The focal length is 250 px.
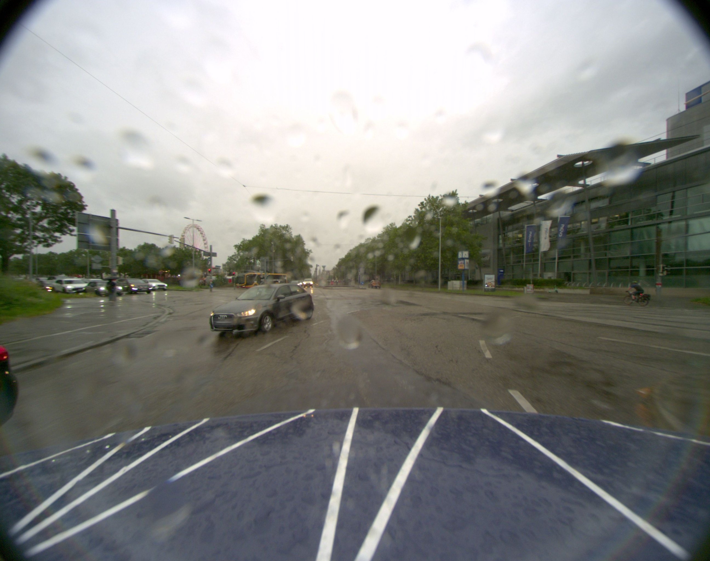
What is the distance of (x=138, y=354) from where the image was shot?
589 centimetres

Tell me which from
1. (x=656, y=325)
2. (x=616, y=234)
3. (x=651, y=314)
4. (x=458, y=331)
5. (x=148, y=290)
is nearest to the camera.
(x=458, y=331)

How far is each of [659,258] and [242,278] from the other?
57.2m

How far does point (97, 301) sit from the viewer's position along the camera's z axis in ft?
57.9

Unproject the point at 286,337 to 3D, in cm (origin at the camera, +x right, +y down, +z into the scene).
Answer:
(-200, 156, 716)

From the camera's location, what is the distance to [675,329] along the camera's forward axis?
8394 mm

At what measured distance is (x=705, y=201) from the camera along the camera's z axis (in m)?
28.4

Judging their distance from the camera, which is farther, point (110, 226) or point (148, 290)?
point (148, 290)

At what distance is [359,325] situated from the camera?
8773 mm

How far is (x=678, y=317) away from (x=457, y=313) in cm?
960

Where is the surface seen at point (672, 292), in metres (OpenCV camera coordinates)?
(36.04, 1.03, 28.46)

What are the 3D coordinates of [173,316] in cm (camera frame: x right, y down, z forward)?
(-873, 156, 1189)

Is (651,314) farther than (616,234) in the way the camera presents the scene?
No

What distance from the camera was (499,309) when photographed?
504 inches

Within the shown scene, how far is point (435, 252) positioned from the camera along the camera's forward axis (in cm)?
4080

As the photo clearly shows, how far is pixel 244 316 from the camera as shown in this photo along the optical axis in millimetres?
6712

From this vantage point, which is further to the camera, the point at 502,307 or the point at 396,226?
the point at 396,226

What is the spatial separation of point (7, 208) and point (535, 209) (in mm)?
73451

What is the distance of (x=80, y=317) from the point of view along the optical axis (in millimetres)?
10850

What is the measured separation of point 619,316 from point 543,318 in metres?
4.15

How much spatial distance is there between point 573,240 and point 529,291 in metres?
30.2

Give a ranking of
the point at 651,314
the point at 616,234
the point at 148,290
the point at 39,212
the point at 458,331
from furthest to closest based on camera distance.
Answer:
the point at 616,234 > the point at 39,212 > the point at 148,290 > the point at 651,314 > the point at 458,331

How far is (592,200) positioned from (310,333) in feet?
174
